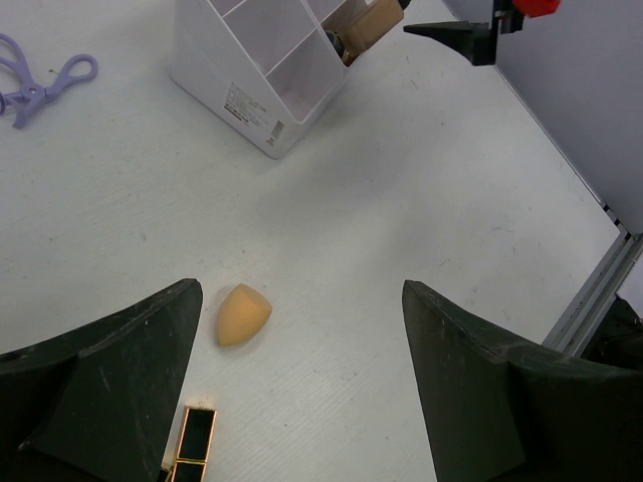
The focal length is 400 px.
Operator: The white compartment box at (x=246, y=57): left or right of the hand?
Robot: left
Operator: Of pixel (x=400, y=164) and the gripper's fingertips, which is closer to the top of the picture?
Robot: pixel (x=400, y=164)
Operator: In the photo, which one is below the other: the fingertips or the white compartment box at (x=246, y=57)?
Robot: the fingertips
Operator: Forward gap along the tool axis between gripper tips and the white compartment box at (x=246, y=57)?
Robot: about 0.248 m
